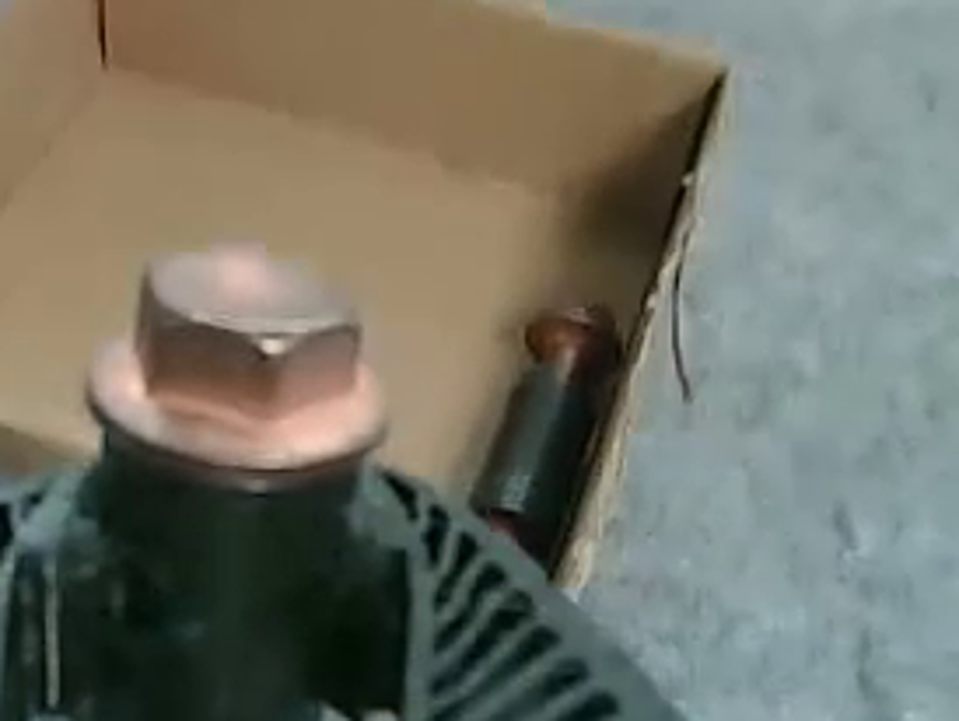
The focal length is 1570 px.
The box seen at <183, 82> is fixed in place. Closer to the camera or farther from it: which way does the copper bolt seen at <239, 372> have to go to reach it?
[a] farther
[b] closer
[a]
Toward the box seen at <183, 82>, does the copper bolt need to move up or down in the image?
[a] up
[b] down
[a]
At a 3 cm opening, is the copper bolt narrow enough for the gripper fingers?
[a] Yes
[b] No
[a]
